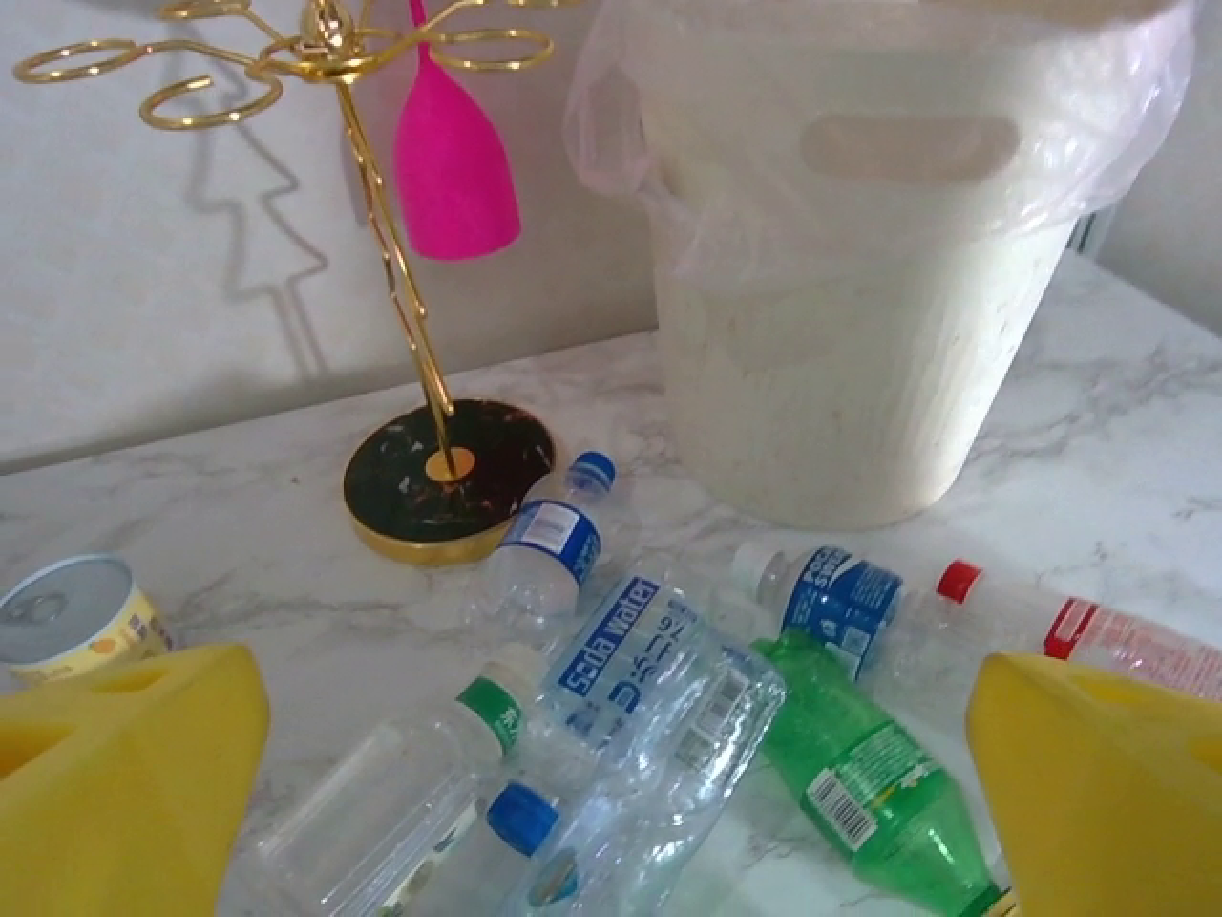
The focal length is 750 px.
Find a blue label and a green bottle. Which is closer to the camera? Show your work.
Blue label: pixel (548, 526), depth: about 43.9 cm
Green bottle: pixel (867, 784), depth: about 31.7 cm
Compare the depths: 31.7 < 43.9
Closer: green bottle
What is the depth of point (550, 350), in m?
0.692
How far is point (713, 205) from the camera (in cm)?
35.2
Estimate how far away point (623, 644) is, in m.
0.376
